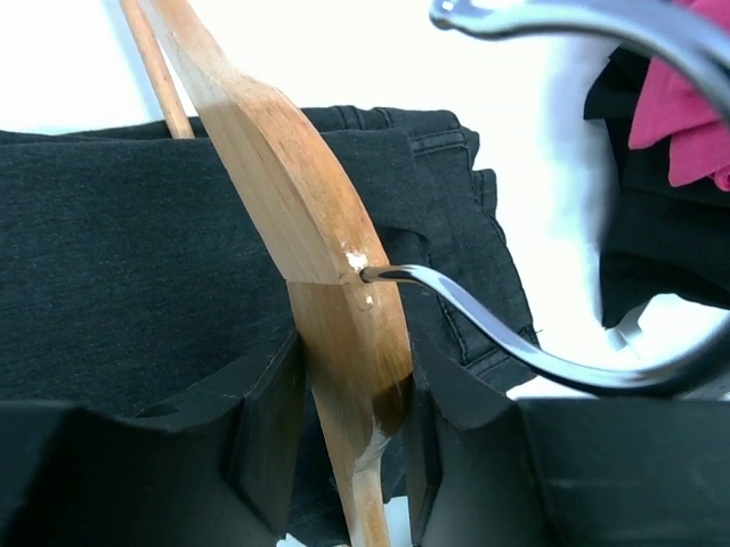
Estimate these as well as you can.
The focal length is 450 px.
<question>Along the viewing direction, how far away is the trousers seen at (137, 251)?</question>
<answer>The trousers seen at (137, 251) are at a depth of 7.2 inches.</answer>
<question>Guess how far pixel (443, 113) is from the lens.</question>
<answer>The distance between the camera and pixel (443, 113) comes out to 9.6 inches.</answer>
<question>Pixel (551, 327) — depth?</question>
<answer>Relative to the camera, pixel (551, 327) sits at a depth of 14.0 inches.</answer>
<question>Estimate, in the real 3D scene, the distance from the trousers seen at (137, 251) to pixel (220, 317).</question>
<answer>The trousers seen at (137, 251) and pixel (220, 317) are 1.7 inches apart.</answer>
